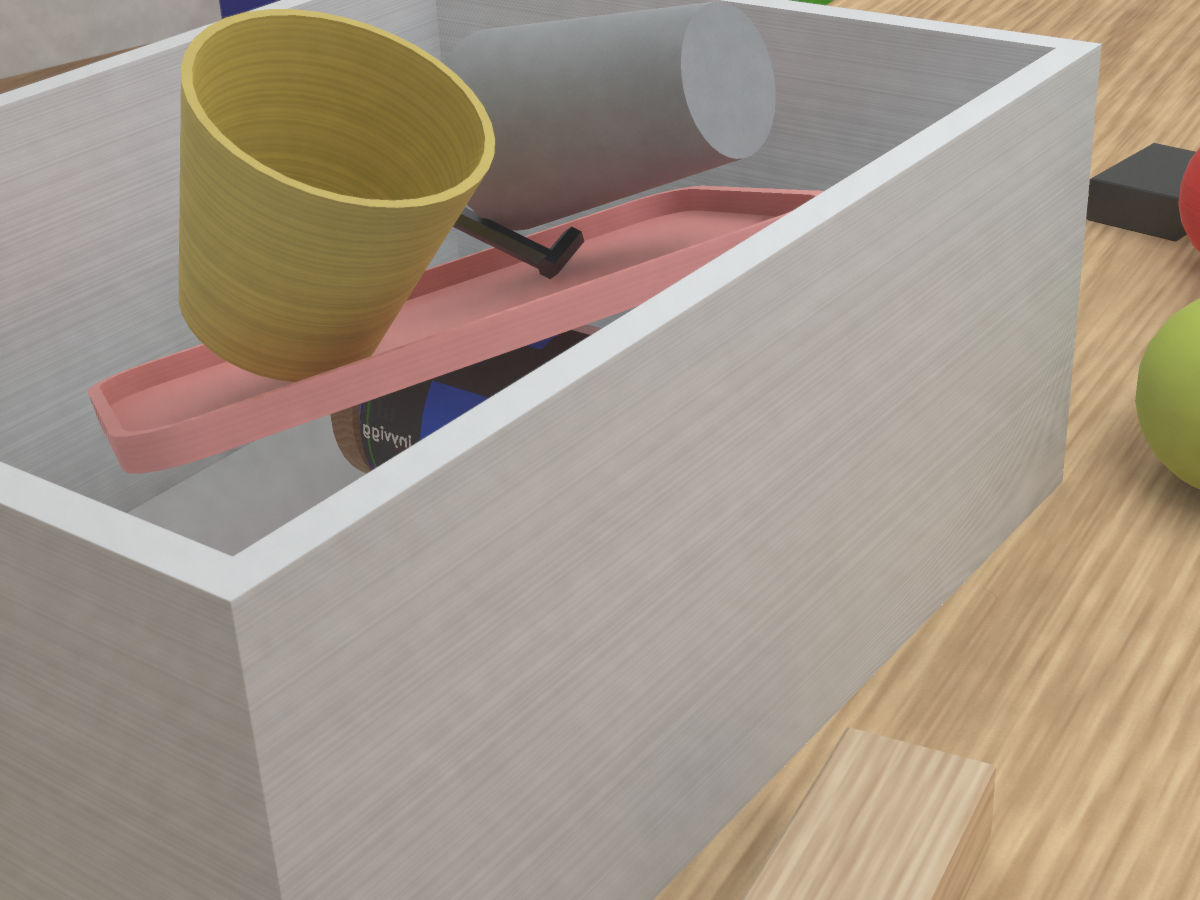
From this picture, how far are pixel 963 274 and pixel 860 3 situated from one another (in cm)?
77.9

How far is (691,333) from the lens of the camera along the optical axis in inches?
17.35

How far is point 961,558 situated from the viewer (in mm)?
626

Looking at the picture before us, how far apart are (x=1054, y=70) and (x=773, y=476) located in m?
0.188

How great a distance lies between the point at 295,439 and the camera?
74.3cm

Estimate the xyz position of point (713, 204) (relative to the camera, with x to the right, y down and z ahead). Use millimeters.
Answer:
(41, -89, 653)

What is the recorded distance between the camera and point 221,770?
36.0 centimetres

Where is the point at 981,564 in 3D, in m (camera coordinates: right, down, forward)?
(0.135, 0.041, 0.643)

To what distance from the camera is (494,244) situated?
0.613 m

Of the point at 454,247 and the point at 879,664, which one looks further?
the point at 454,247

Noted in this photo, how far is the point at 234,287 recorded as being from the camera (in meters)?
0.508

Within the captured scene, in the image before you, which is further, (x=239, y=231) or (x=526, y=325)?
(x=526, y=325)

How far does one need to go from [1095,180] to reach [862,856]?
531 millimetres

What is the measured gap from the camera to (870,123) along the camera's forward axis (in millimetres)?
663

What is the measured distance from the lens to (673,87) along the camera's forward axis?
1.793 feet

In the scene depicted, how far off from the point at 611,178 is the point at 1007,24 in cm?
73.5

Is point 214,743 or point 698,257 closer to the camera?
point 214,743
